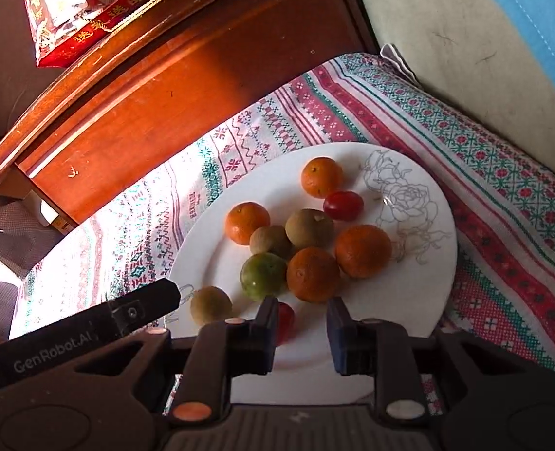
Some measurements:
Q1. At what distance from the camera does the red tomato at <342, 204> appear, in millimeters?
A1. 230

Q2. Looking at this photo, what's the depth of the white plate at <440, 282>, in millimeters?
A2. 172

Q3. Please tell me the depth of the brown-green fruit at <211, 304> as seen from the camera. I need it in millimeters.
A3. 208

